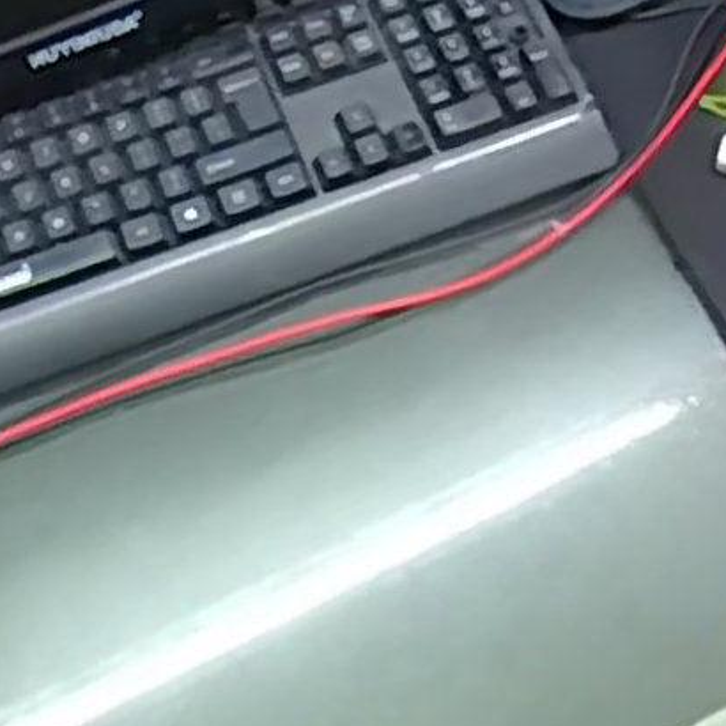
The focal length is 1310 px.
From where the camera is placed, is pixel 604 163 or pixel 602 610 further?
pixel 604 163

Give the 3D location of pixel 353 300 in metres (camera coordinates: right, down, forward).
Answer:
(-0.005, -0.030, 0.628)

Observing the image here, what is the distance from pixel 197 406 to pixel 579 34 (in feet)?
0.895

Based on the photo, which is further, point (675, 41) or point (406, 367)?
point (675, 41)

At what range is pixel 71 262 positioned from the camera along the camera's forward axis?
608 mm

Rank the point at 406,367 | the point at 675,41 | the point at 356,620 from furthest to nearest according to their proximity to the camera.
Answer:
1. the point at 675,41
2. the point at 406,367
3. the point at 356,620

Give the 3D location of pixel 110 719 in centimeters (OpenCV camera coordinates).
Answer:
(-10.4, 14.6, 56.4)

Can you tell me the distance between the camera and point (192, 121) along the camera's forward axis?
628 millimetres

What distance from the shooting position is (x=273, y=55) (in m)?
0.645

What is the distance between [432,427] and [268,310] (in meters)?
0.095

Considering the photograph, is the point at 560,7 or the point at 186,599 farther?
the point at 560,7

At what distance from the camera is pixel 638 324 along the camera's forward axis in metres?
0.611

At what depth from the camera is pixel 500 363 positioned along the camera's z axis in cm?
61.1

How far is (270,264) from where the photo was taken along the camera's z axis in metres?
0.621

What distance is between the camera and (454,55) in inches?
25.26

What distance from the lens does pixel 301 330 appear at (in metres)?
0.617

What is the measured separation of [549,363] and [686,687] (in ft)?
0.491

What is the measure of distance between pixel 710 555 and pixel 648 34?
0.273 meters

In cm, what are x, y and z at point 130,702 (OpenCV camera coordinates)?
(-9.6, 13.9, 56.4)

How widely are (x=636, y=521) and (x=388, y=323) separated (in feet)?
0.465

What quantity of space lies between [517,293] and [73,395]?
8.29 inches

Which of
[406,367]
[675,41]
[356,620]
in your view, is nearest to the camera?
[356,620]

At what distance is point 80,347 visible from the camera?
1.991ft
